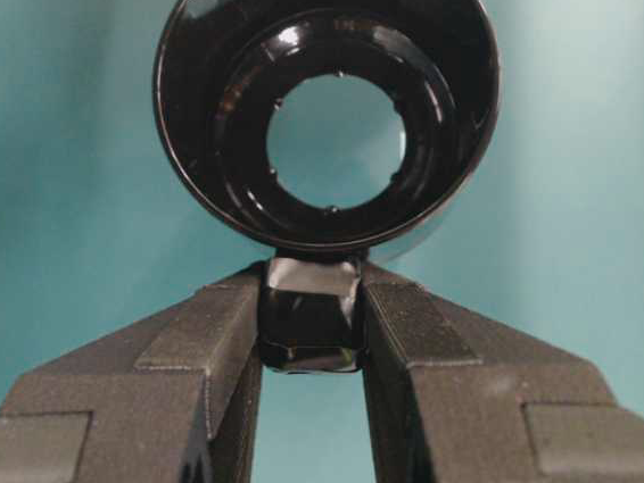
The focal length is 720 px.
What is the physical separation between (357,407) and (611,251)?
0.308 ft

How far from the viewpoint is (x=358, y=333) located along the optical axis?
13.1 cm

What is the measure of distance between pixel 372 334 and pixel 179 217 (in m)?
0.120

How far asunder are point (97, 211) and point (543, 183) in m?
0.143

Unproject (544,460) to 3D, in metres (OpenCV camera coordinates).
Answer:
(0.022, 0.022, 0.073)

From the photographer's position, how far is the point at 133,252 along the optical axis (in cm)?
22.8

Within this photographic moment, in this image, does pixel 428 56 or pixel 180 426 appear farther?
pixel 428 56

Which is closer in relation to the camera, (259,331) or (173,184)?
(259,331)

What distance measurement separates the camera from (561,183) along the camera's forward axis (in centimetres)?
23.2

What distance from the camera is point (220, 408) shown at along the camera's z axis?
98 mm

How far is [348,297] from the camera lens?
5.13 inches

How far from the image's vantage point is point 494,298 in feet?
0.742

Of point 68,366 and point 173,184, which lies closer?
point 68,366

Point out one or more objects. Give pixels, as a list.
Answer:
- holder (325, 110)

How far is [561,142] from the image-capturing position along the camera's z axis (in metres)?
0.234

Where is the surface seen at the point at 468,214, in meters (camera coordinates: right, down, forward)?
(0.047, -0.009, 0.231)

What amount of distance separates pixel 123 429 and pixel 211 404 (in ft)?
0.050

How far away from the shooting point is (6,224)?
22.9 centimetres
